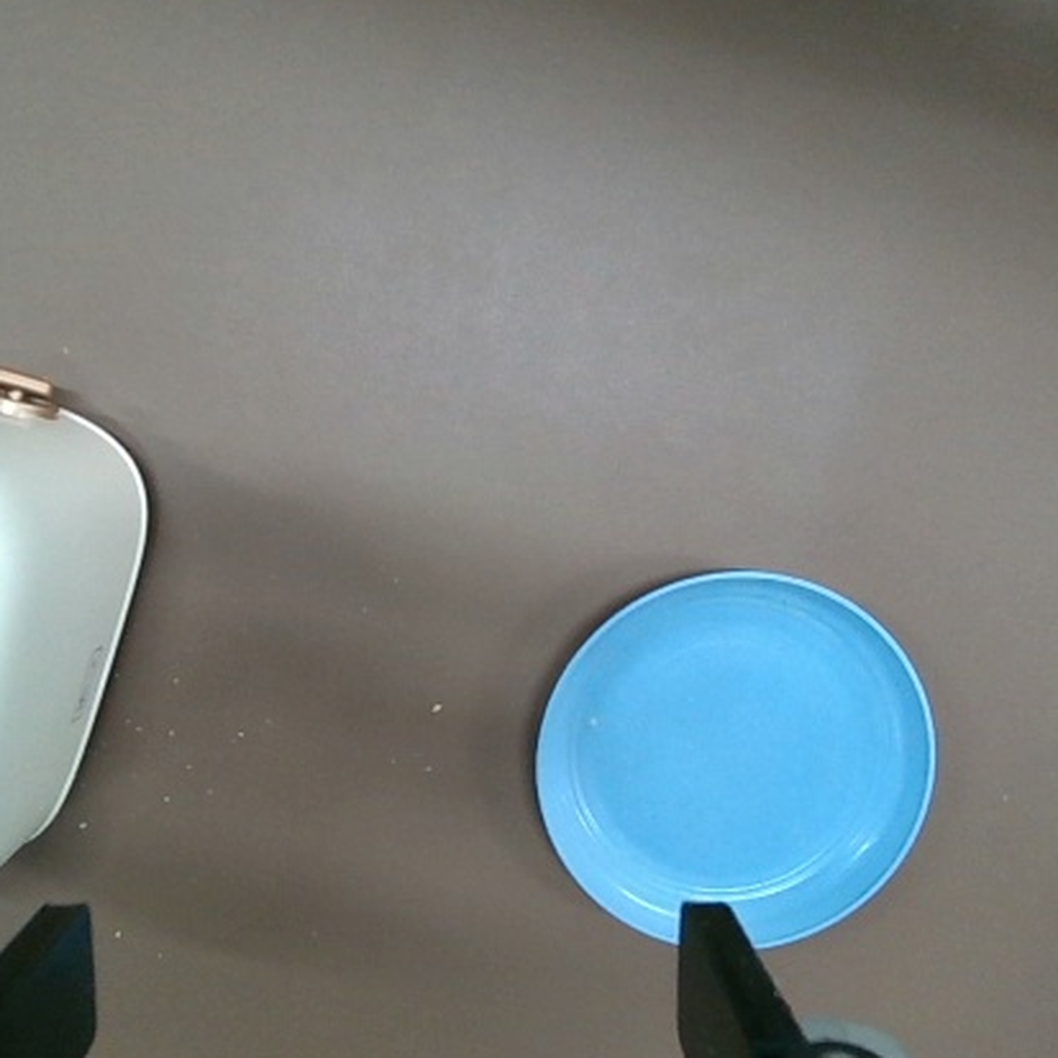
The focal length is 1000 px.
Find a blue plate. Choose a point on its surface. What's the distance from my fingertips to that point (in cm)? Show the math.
Where the fingertips would meet: at (389, 924), depth ≈ 16.4 cm
Blue plate: at (736, 736), depth ≈ 51.4 cm
Ahead = object depth - fingertip depth = 51.4 - 16.4 = 35.0 cm
Right of the fingertips ≈ 15.8 cm
Down from the fingertips ≈ 3.5 cm
Straight-line distance = √(ahead² + right² + down²) = √(35.0² + 15.8² + 3.5²) = 38.6 cm
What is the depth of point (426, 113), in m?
0.477
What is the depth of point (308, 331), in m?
0.492
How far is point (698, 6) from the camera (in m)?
0.470
